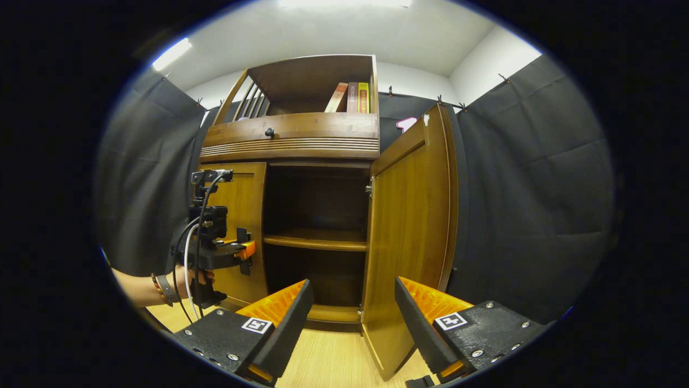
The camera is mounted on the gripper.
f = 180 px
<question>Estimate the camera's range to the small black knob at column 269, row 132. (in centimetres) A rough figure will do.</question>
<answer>41</answer>
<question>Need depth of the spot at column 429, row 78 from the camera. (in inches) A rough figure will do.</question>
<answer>48</answer>
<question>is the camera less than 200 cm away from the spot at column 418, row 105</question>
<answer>yep</answer>
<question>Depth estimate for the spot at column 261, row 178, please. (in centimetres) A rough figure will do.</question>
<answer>43</answer>
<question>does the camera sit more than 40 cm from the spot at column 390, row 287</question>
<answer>nope</answer>
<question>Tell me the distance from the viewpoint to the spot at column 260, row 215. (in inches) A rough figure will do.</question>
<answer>16</answer>
